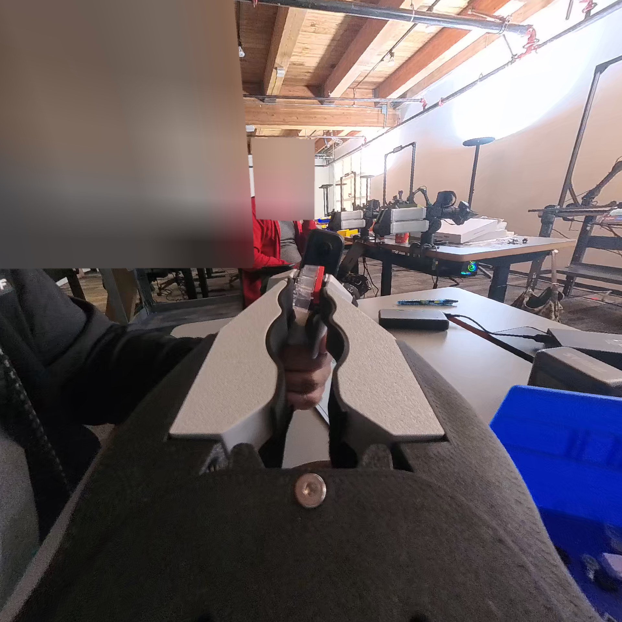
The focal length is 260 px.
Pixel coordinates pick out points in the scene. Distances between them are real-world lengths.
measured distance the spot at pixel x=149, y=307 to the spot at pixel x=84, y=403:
2.33 meters
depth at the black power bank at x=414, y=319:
0.51 meters
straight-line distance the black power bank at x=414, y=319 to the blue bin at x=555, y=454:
0.33 meters
